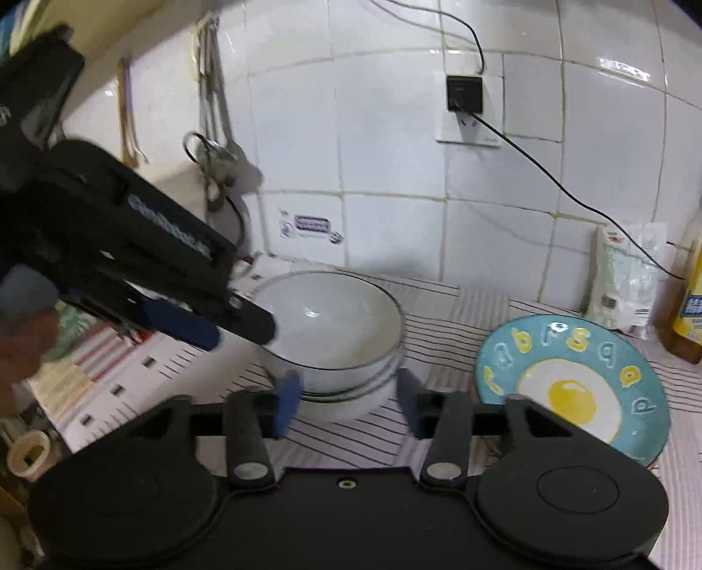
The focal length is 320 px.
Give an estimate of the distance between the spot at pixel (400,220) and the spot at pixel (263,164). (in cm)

About 24.1 cm

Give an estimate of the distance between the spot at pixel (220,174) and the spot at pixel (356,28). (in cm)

About 30.0 cm

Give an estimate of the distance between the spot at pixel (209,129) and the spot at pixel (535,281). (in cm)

About 57.3 cm

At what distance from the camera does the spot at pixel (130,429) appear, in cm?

About 6.6 cm

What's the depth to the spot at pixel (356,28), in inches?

About 12.5 in

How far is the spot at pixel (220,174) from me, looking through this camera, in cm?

About 46.1 cm

